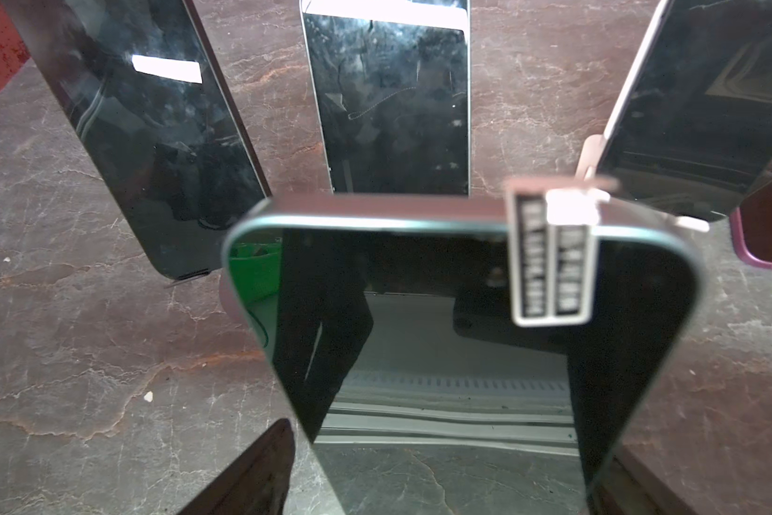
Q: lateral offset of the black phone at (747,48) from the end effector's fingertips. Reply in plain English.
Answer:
Seen from the wrist camera, the black phone at (747,48) is offset from the fingertips by 137 mm to the right.
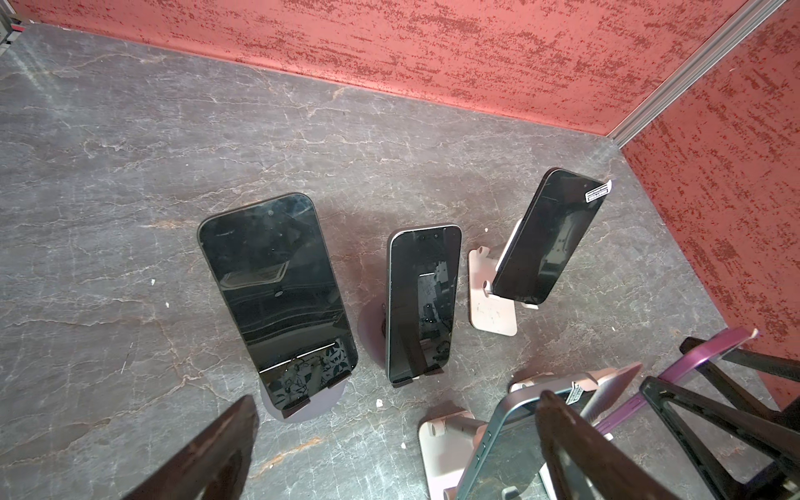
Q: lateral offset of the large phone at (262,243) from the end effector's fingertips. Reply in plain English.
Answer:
Seen from the wrist camera, the large phone at (262,243) is offset from the fingertips by 87 mm to the left.
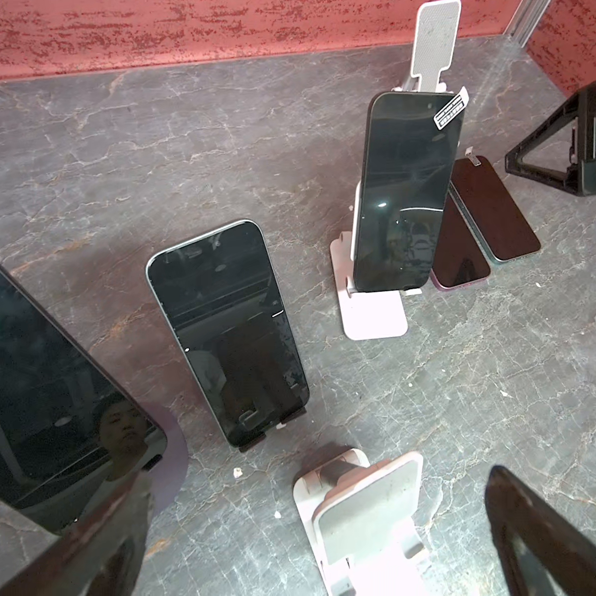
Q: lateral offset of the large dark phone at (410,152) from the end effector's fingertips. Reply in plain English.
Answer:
Seen from the wrist camera, the large dark phone at (410,152) is offset from the fingertips by 67 mm to the right.
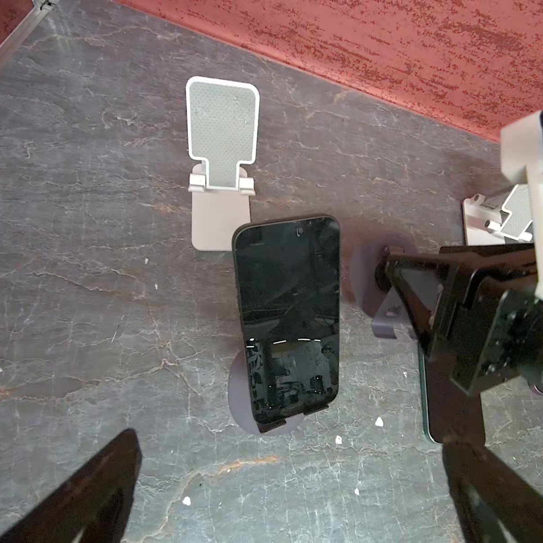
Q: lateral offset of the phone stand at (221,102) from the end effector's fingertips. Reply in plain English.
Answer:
Seen from the wrist camera, the phone stand at (221,102) is offset from the fingertips by 65 mm to the left.
